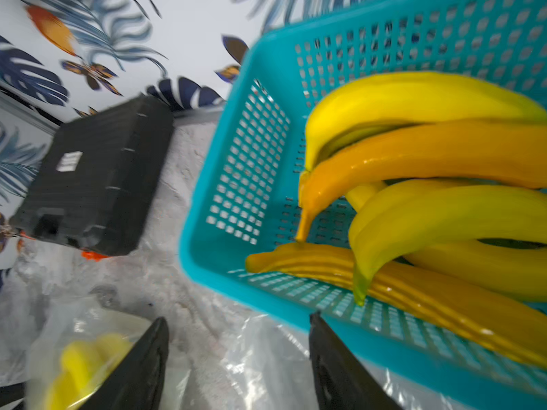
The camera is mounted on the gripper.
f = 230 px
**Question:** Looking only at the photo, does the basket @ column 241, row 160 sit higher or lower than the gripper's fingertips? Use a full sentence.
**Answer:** In the photo, the basket @ column 241, row 160 appears higher than the gripper's fingertips.

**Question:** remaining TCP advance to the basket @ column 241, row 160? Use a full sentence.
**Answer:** Along the tool axis, the basket @ column 241, row 160 sits beyond the tool tip by 17.7 centimeters.

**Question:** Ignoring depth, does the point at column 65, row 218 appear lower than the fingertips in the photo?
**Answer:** No.

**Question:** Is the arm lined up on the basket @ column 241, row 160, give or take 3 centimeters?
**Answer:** yes

